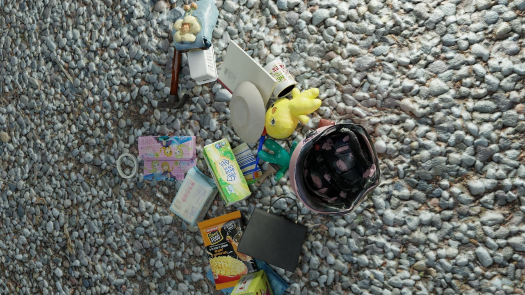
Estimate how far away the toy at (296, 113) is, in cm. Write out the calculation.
Opposite edges: (265, 131), (319, 91)
True span ≈ 19.0 cm
Apparent span = √((319 − 265)² + (131 − 91)²) = 67 px
Focal length ≈ 380 px
Distance from the camera = focal length × true span ÷ apparent span = 380 × 19.0 ÷ 67 = 107.8 cm
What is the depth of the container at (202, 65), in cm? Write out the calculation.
Opposite edges: (199, 50), (205, 83)
True span ≈ 11.0 cm
Apparent span = √((205 − 199)² + (83 − 50)²) = 34 px
Distance from the camera = focal length × true span ÷ apparent span = 380 × 11.0 ÷ 34 = 122.9 cm
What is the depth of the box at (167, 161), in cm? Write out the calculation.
Opposite edges: (138, 156), (196, 156)
True span ≈ 20.0 cm
Apparent span = 196 − 138 = 58 px
Distance from the camera = focal length × true span ÷ apparent span = 380 × 20.0 ÷ 58 = 131.0 cm
